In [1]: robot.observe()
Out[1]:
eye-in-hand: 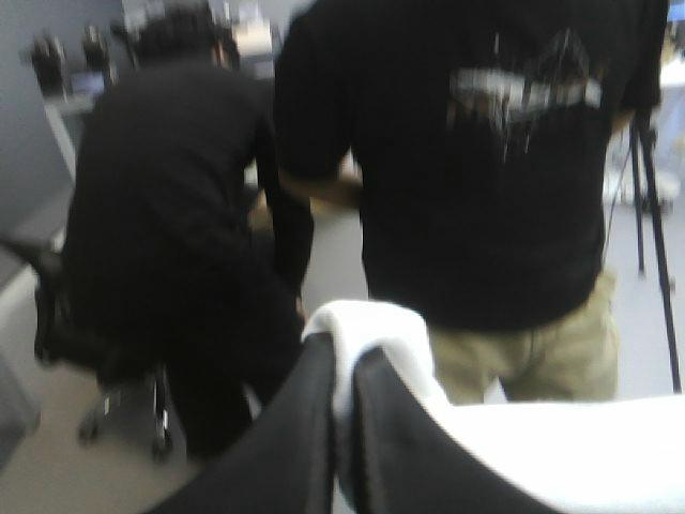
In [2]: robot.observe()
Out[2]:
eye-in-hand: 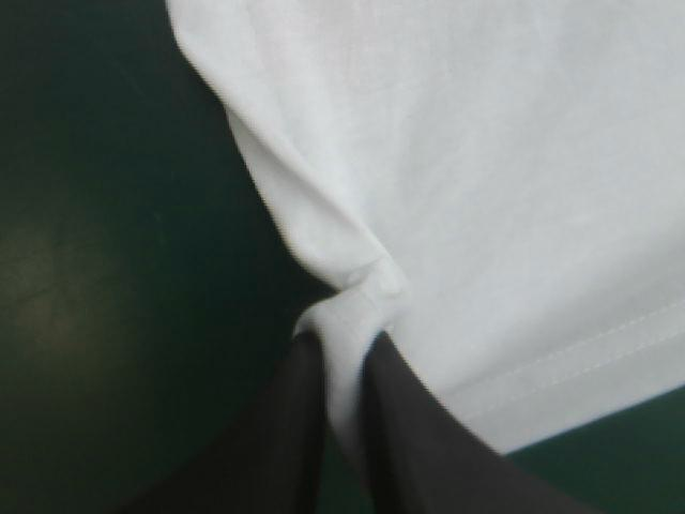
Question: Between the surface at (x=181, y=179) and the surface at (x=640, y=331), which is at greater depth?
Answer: The surface at (x=640, y=331)

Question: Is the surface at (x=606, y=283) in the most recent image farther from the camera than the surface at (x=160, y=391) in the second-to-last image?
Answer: No

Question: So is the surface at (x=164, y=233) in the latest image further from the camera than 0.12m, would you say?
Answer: Yes

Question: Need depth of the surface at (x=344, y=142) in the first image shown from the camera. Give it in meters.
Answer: 0.61m

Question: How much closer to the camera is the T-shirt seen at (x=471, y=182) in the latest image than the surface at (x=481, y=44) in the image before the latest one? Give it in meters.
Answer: 0.33m

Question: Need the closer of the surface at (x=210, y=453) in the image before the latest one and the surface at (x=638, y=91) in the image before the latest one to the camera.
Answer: The surface at (x=638, y=91) in the image before the latest one

